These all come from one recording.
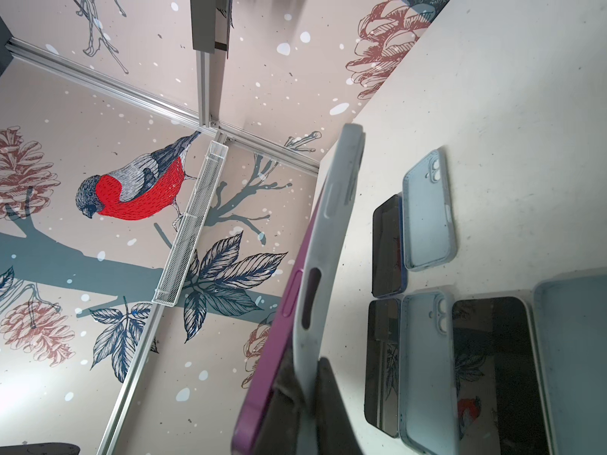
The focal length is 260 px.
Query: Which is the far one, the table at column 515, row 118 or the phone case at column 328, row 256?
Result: table
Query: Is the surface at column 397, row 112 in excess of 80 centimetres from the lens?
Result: Nope
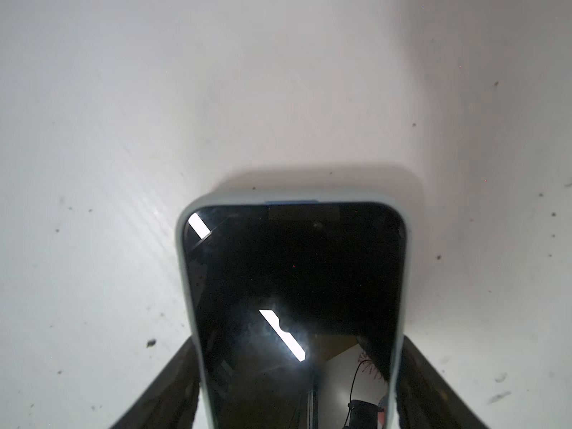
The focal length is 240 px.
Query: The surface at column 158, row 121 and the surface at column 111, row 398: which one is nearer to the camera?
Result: surface at column 158, row 121
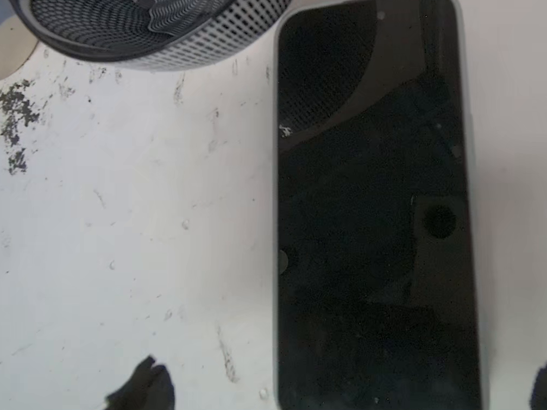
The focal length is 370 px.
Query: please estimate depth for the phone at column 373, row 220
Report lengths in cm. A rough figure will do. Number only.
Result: 13
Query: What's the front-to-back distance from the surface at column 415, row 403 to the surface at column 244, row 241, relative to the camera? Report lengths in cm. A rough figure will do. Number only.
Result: 4
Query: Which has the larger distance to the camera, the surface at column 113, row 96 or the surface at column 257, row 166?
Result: surface at column 113, row 96
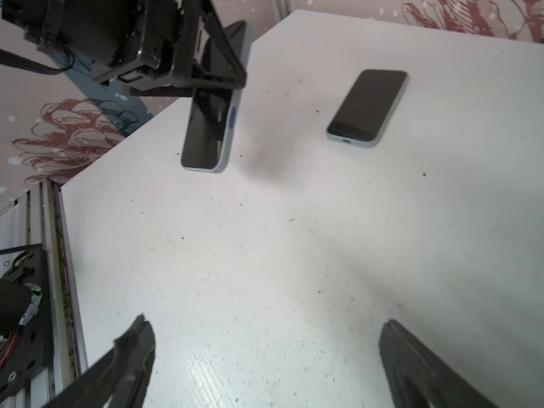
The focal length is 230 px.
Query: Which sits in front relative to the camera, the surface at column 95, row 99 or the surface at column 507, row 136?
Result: surface at column 507, row 136
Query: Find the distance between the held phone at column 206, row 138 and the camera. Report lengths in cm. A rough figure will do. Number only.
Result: 23
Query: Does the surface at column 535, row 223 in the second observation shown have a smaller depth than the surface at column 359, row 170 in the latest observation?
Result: Yep
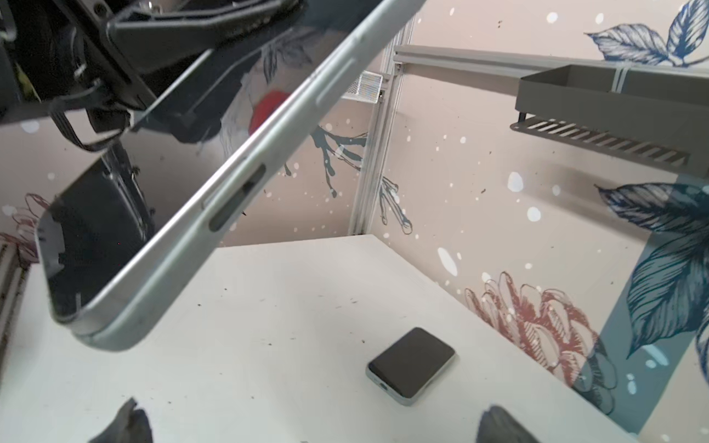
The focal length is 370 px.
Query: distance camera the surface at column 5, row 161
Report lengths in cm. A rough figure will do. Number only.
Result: 54
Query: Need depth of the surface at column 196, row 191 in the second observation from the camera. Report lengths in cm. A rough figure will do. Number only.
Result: 9
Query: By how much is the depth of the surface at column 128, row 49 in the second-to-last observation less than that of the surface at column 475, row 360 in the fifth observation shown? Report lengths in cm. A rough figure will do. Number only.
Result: 45
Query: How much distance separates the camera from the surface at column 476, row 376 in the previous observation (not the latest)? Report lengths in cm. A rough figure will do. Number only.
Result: 18
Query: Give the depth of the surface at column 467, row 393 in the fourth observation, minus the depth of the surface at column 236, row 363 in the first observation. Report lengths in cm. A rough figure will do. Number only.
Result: -69
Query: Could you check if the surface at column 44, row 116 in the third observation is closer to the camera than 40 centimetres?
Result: Yep
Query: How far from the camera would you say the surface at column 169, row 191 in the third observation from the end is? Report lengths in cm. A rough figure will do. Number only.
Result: 18
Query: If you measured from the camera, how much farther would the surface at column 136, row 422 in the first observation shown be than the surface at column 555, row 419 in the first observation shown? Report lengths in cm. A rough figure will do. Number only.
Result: 47
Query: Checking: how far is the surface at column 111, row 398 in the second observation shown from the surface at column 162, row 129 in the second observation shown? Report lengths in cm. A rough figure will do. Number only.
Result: 11
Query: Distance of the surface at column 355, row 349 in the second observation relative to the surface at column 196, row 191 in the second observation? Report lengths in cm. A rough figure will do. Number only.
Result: 8
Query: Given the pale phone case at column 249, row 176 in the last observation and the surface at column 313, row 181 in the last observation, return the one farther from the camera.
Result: surface at column 313, row 181 in the last observation
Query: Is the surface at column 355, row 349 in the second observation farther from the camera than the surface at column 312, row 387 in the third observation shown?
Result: Nope
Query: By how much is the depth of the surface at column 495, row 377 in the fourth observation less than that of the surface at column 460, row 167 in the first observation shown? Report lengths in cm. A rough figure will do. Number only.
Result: 13
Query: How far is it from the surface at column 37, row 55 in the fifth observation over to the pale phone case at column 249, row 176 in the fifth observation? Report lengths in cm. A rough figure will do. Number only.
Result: 22
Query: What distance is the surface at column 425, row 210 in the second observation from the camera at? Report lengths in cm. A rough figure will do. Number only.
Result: 9
